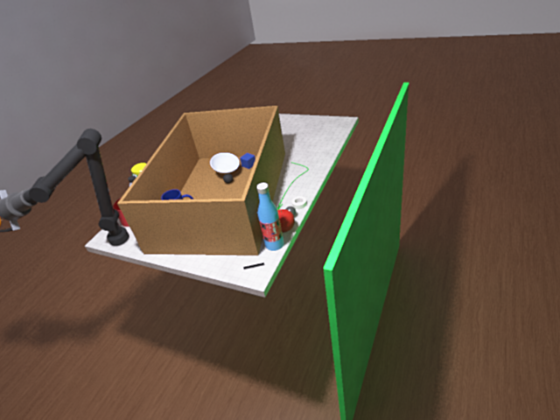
The camera's distance to the spot at pixel (360, 402) comes out to 1.62 meters.
The distance from the camera to the bottle @ (269, 220) is 1.16 meters.
Of the spot at pixel (445, 255) and the bowl @ (224, 163), nearest the camera position is the bowl @ (224, 163).
